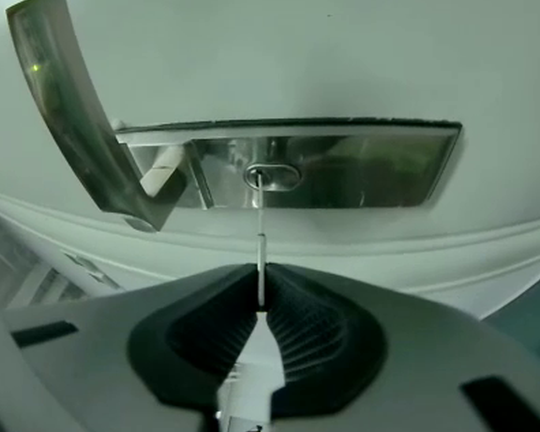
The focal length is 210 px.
Which of point (165, 172) and point (255, 70) is at the front, depth-wise? -> Point (255, 70)
In three-dimensional space, how far apart are point (434, 270) and point (262, 290)? (in centimeters) -> 24.3cm
how far away is point (262, 290) from the camera in this shot
(in centimeters) -> 11.6cm
Is point (308, 89) nearer the camera than point (434, 270) is? Write 1 for yes and 0 for no. -> 1
Find the distance between point (306, 175) and the camera. (in centimeters) -> 13.7cm
Point (176, 76): less than 5.5cm from camera? Write 1 for yes and 0 for no. -> 0
